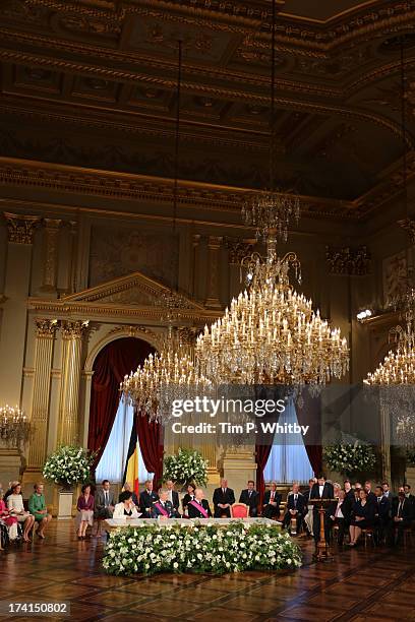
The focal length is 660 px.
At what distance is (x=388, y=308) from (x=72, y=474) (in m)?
7.72

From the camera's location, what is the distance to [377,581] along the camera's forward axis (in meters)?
7.77

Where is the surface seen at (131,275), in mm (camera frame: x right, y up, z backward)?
(-1682, 779, -14727)

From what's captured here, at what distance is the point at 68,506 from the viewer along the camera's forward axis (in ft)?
43.5

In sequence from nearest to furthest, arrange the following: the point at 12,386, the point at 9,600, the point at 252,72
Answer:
the point at 9,600 → the point at 252,72 → the point at 12,386

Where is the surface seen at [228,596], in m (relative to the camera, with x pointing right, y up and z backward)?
(0.22, -2.96, -6.88)

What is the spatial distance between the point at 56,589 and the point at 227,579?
6.61ft

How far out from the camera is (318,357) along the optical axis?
8.36 metres

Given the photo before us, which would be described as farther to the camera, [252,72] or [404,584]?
[252,72]

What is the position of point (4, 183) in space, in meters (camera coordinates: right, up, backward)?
(-4.43, 2.79, -14.48)

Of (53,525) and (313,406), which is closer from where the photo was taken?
(53,525)

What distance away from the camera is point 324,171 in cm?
1658

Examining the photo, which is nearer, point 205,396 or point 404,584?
point 404,584

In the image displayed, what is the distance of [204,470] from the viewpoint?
13.9 metres

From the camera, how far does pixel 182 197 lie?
608 inches

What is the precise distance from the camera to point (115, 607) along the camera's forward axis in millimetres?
6262

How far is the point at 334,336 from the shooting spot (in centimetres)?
831

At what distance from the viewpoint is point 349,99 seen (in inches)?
485

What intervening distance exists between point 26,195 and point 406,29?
28.1 ft

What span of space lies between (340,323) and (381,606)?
9892 mm

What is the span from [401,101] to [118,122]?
6.15 metres

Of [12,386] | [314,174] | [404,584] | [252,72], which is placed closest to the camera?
[404,584]

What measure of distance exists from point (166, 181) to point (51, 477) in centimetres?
688
